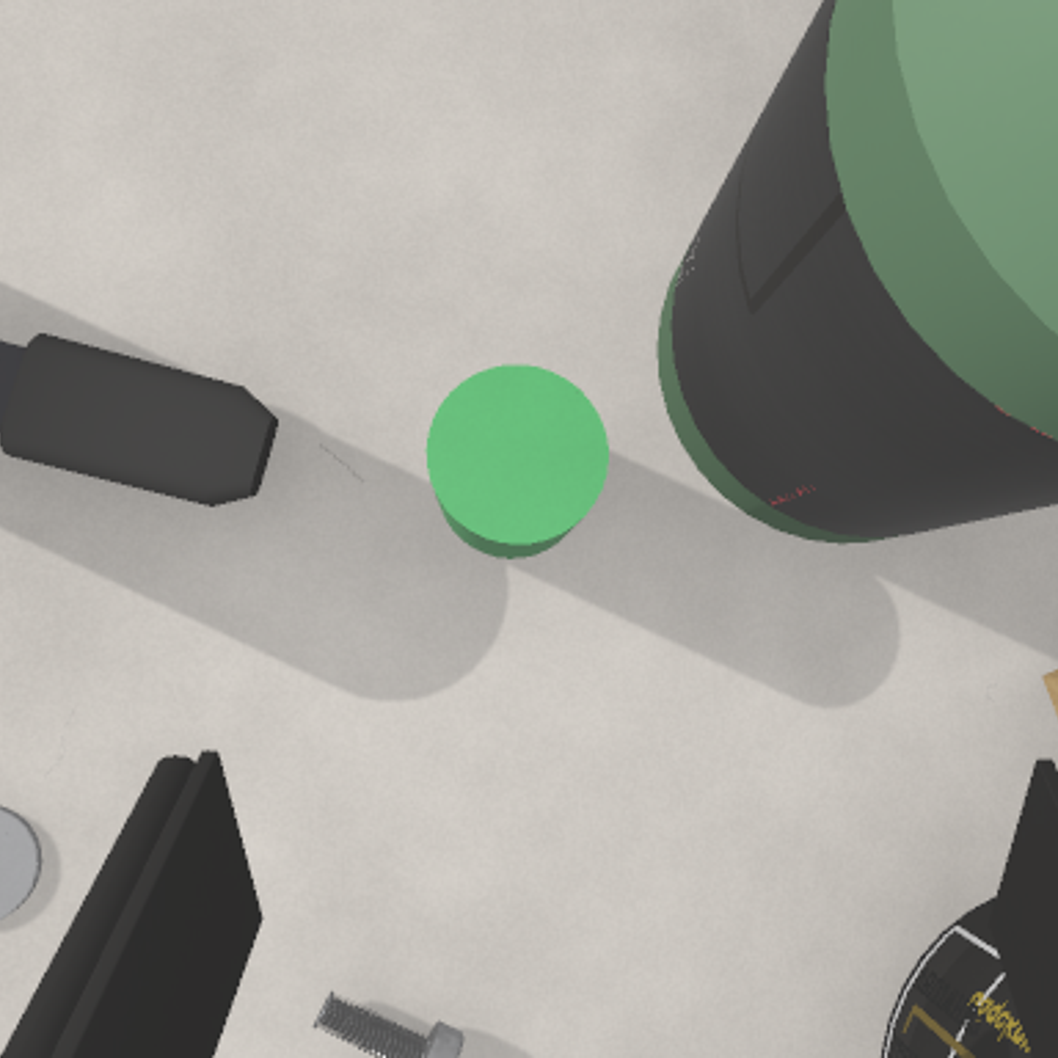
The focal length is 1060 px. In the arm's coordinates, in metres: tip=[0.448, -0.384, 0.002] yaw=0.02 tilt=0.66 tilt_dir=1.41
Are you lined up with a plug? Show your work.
Plug: pixel (117, 417)
Going straight down, the gripper lands at: (557, 734)
Offset right in the image ≈ -0.070 m
Offset up in the image ≈ 0.050 m
Image right, in the arm's axes = (cos(yaw), sin(yaw)) = (cos(0.02), sin(0.02)) = (1.000, 0.020)
Image up, in the arm's axes = (-sin(yaw), cos(yaw)) = (-0.020, 1.000)
Move = offset right × image right + offset up × image up = -0.070 × (1.000, 0.020) + 0.050 × (-0.020, 1.000) = (-0.071, 0.049) m
Target = tip + move = (0.448, -0.384) + (-0.071, 0.049) = (0.377, -0.335) m
Length of the move = √((-0.071)² + 0.049²) = 0.086 m
Lined up (within 0.02 m)? 0.086 ≥ 0.02, so no
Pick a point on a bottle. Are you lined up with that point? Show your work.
Bottle: pixel (1020, 260)
Going straight down, the gripper lands at: (557, 734)
Offset right in the image ≈ 0.026 m
Offset up in the image ≈ 0.046 m
Image right, in the arm's axes = (cos(yaw), sin(yaw)) = (cos(0.02), sin(0.02)) = (1.000, 0.020)
Image up, in the arm's axes = (-sin(yaw), cos(yaw)) = (-0.020, 1.000)
Move = offset right × image right + offset up × image up = 0.026 × (1.000, 0.020) + 0.046 × (-0.020, 1.000) = (0.025, 0.047) m
Target = tip + move = (0.448, -0.384) + (0.025, 0.047) = (0.473, -0.337) m
Length of the move = √(0.025² + 0.047²) = 0.053 m
Lined up (within 0.02 m)? 0.053 ≥ 0.02, so no
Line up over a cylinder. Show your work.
Cylinder: pixel (516, 458)
Going straight down, the gripper lands at: (557, 734)
Offset right in the image ≈ -0.009 m
Offset up in the image ≈ 0.042 m
Image right, in the arm's axes = (cos(yaw), sin(yaw)) = (cos(0.02), sin(0.02)) = (1.000, 0.020)
Image up, in the arm's axes = (-sin(yaw), cos(yaw)) = (-0.020, 1.000)
Move = offset right × image right + offset up × image up = -0.009 × (1.000, 0.020) + 0.042 × (-0.020, 1.000) = (-0.010, 0.042) m
Target = tip + move = (0.448, -0.384) + (-0.010, 0.042) = (0.438, -0.342) m
Length of the move = √((-0.010)² + 0.042²) = 0.043 m
Lined up before moving (within 0.02 m)? 0.043 ≥ 0.02, so no
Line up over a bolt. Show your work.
Bolt: pixel (387, 1034)
Going straight down, the gripper lands at: (557, 734)
Offset right in the image ≈ -0.027 m
Offset up in the image ≈ -0.045 m
Image right, in the arm's axes = (cos(yaw), sin(yaw)) = (cos(0.02), sin(0.02)) = (1.000, 0.020)
Image up, in the arm's axes = (-sin(yaw), cos(yaw)) = (-0.020, 1.000)
Move = offset right × image right + offset up × image up = -0.027 × (1.000, 0.020) + (-0.045) × (-0.020, 1.000) = (-0.026, -0.046) m
Target = tip + move = (0.448, -0.384) + (-0.026, -0.046) = (0.422, -0.430) m
Length of the move = √((-0.026)² + (-0.046)²) = 0.053 m
Lined up before moving (within 0.02 m)? 0.053 ≥ 0.02, so no
